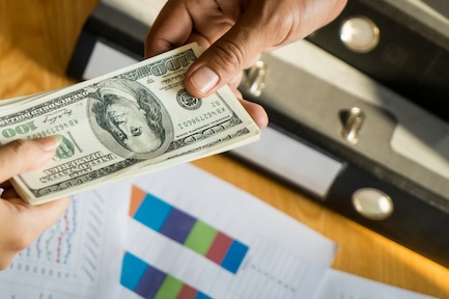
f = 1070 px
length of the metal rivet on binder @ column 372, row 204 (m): 0.030
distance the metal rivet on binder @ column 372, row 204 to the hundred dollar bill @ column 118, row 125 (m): 0.207
